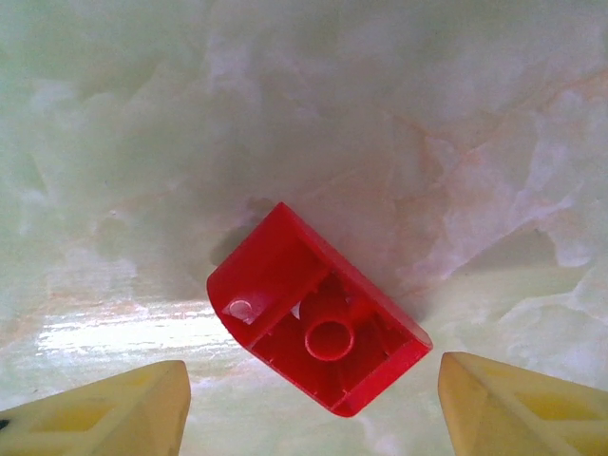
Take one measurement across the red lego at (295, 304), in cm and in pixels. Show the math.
True size: about 5.7 cm
Edges: (236, 250), (387, 387)
Apparent size = sqrt((387 - 236)^2 + (387 - 250)^2) = 204 px
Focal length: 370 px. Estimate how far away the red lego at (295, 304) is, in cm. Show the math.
Distance from the camera = focal length * true size / apparent size = 370 * 5.7 / 204 = 10.3 cm
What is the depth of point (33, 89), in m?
0.094
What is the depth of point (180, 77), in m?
0.095
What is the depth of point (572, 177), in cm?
11.0
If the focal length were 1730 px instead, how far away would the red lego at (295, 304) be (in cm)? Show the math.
Distance from the camera = focal length * true size / apparent size = 1730 * 5.7 / 204 = 48.3 cm
